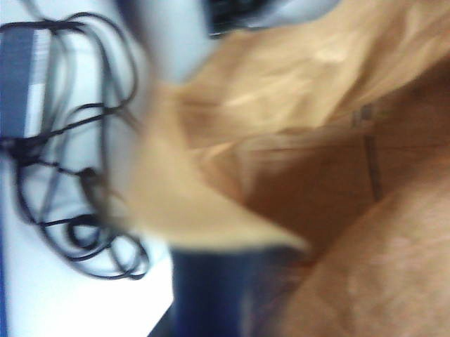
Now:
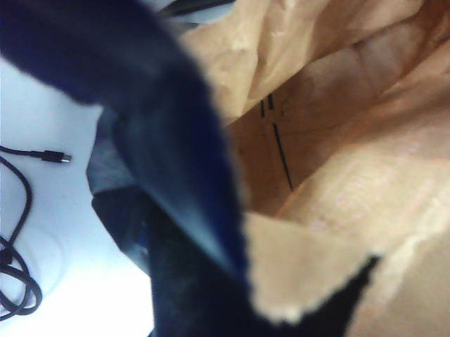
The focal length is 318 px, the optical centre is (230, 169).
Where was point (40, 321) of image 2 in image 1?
[143, 288]
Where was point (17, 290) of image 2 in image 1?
[128, 255]
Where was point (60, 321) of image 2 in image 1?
[159, 292]
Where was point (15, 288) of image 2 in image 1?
[127, 254]
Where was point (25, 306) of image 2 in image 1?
[132, 273]
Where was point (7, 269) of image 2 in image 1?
[128, 236]
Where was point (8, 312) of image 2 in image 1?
[118, 273]
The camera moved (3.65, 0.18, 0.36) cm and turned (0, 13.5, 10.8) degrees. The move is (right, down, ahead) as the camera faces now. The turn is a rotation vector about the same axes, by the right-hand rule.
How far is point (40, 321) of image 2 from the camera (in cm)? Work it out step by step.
Match in image 1: (143, 288)
Lens distortion: small
Without the rotation = (143, 288) rotated by (0, -13.5, -10.8) degrees = (83, 322)
Parallax in x = 83 - 40 = 43 px
Pixels from centre = 83 - 230 = -147 px
Depth = (focal length * move right - pixels from centre * move ahead) / parallax = (318 * 3.65 - (-147) * 0.36) / 43 = (1160.7 - (-52.92)) / 43 = 1213.62 / 43 = 28.2 cm
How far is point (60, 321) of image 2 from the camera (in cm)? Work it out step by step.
Match in image 1: (159, 292)
Lens distortion: small
Without the rotation = (159, 292) rotated by (0, -13.5, -10.8) degrees = (102, 321)
Parallax in x = 102 - 60 = 42 px
Pixels from centre = 102 - 230 = -128 px
Depth = (focal length * move right - pixels from centre * move ahead) / parallax = (318 * 3.65 - (-128) * 0.36) / 42 = (1160.7 - (-46.08)) / 42 = 1206.78 / 42 = 28.7 cm
